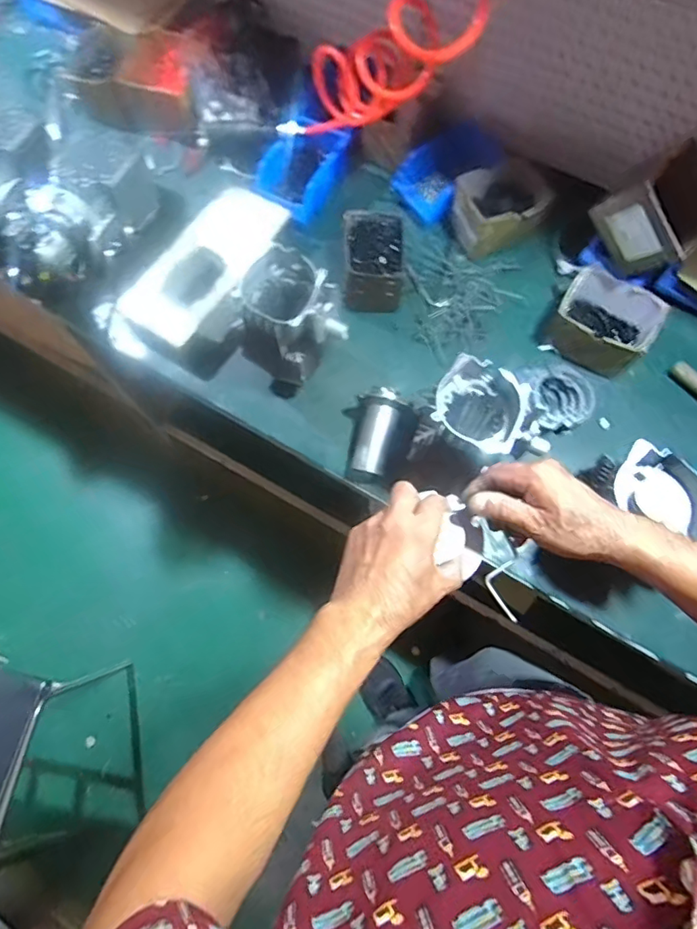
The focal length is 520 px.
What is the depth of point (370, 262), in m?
0.87
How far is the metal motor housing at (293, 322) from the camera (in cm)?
82.1
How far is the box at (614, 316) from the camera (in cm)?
87.9
